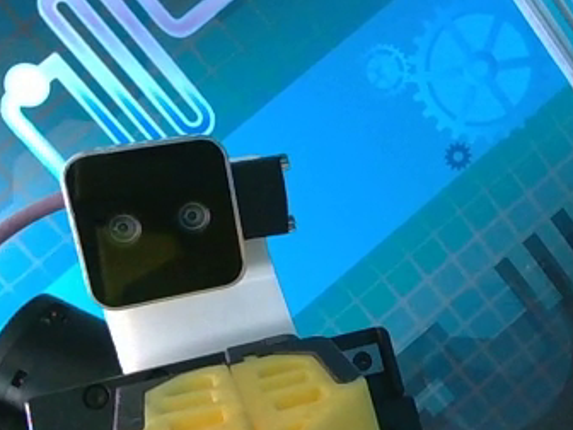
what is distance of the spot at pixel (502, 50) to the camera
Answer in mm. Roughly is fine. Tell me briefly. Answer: Depth: 717mm.
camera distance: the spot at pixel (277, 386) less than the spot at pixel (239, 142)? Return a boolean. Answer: true
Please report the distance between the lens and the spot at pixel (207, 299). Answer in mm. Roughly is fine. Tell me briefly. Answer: 196mm.
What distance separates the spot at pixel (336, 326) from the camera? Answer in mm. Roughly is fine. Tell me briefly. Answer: Around 726mm.
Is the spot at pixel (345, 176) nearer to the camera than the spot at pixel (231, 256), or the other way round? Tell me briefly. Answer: The spot at pixel (231, 256) sits closer.
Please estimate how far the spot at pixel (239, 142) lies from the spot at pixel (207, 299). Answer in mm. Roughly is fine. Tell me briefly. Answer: ~519mm
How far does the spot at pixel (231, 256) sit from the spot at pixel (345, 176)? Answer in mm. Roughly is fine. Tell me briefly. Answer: My estimate is 532mm.
